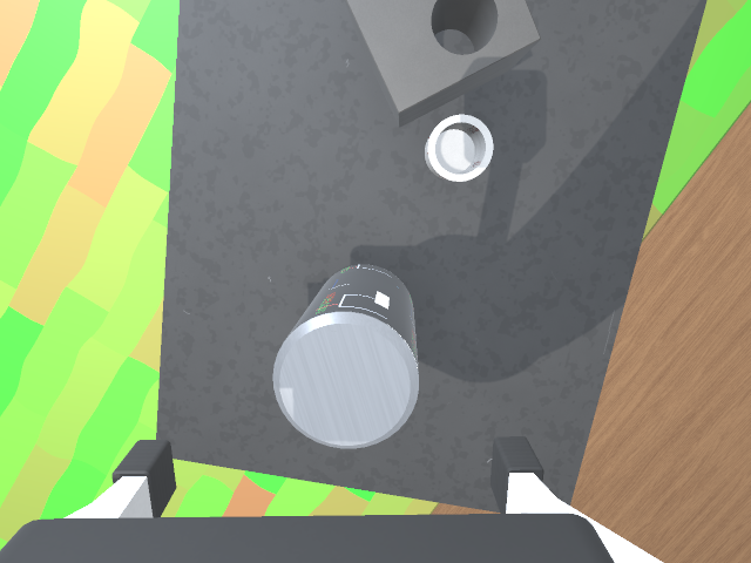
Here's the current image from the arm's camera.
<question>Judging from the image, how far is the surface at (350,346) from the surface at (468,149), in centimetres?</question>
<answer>15.6</answer>
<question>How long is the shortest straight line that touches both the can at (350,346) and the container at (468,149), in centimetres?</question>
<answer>6.8</answer>
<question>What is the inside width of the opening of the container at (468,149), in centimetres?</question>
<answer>2.7</answer>
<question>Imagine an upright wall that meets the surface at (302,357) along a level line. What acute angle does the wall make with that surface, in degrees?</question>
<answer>90</answer>
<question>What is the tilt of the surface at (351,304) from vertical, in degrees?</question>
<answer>0</answer>
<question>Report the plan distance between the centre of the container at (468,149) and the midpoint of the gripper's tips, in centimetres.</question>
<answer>10.4</answer>
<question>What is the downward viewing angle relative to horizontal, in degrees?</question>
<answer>77</answer>
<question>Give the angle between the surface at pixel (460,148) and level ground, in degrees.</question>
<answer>0</answer>
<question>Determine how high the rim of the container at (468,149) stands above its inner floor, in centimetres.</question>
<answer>3.9</answer>
